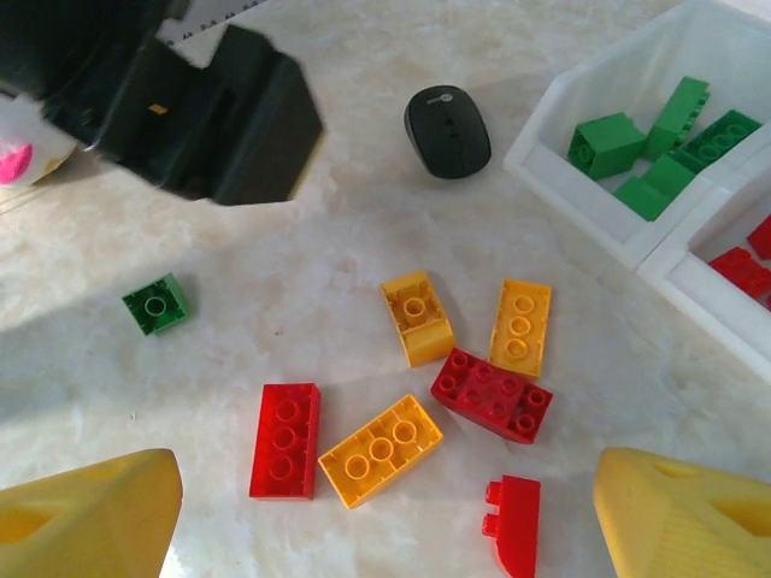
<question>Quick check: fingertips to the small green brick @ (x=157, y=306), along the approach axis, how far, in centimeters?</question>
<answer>22.5 centimeters.</answer>
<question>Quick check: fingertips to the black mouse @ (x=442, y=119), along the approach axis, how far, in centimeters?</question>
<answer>32.8 centimeters.</answer>
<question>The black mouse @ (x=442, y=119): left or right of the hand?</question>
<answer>Right.</answer>
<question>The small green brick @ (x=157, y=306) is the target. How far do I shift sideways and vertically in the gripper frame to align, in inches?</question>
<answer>Left by 6.3 inches and down by 3.1 inches.</answer>
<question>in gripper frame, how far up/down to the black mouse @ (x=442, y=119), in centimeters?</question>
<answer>Up by 3.4 centimeters.</answer>
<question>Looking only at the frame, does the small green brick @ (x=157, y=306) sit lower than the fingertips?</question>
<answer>No.</answer>
